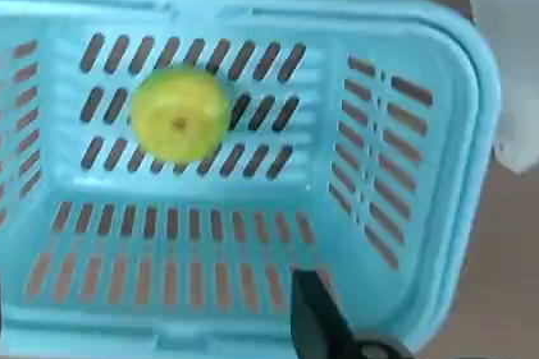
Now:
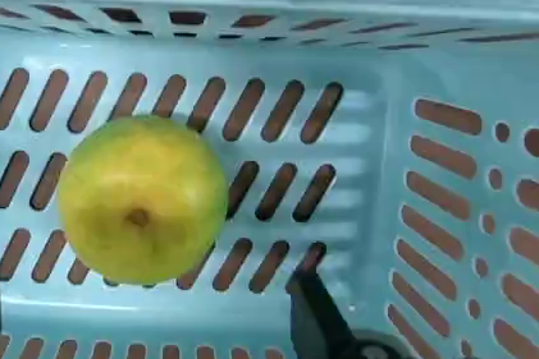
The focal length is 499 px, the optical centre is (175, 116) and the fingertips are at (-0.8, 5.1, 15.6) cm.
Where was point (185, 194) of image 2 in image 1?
[206, 112]
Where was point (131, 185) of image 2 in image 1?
[175, 106]
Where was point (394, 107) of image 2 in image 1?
[337, 60]
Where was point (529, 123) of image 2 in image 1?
[392, 72]
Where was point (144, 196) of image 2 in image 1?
[183, 112]
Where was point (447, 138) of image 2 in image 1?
[360, 80]
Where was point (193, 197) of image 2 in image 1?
[211, 114]
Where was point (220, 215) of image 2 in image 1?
[226, 126]
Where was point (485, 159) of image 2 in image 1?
[375, 91]
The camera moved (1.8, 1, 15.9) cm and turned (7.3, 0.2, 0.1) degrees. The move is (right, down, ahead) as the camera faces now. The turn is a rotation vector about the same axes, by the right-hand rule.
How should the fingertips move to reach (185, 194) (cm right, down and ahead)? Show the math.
In image 1: (206, 112)
Lens distortion: small
Without the rotation = (206, 112) rotated by (-7.3, -0.2, -0.1) degrees = (205, 176)
Shift in x = 205 - 185 = 20 px
Pixels from centre = 205 - 175 = 30 px
Depth = (focal length * move right - pixels from centre * move ahead) / shift = (499 * 1.8 - 30 * 15.9) / 20 = (898.2 - 477) / 20 = 421.2 / 20 = 21.1 cm
Right of the camera = (x - centre x) * depth / focal length = (185 - 175) * 21.1 / 499 = 0.4 cm
Down from the camera = (y - centre y) * depth / focal length = (194 - 116) * 21.1 / 499 = 3.3 cm
Offset = (right, down, depth) - fingertips = (0.4, 3.3, 21.1) - (-0.8, 5.1, 15.6) = (1.2, -1.8, 5.5) cm
Would closing now pinch that exact spot? no
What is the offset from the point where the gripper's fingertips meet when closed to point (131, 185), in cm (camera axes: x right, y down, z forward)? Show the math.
In image 1: (175, 106)
Lens distortion: small
Without the rotation = (175, 106) rotated by (-7.3, -0.2, -0.1) degrees = (173, 170)
Shift in x = 173 - 131 = 42 px
Pixels from centre = 173 - 175 = -2 px
Depth = (focal length * move right - pixels from centre * move ahead) / shift = (499 * 1.8 - (-2) * 15.9) / 42 = (898.2 - (-31.8)) / 42 = 930 / 42 = 22.1 cm
Right of the camera = (x - centre x) * depth / focal length = (131 - 175) * 22.1 / 499 = -1.9 cm
Down from the camera = (y - centre y) * depth / focal length = (185 - 116) * 22.1 / 499 = 3.1 cm
Offset = (right, down, depth) - fingertips = (-1.9, 3.1, 22.1) - (-0.8, 5.1, 15.6) = (-1.1, -2.0, 6.5) cm
Would closing now pinch that exact spot? no
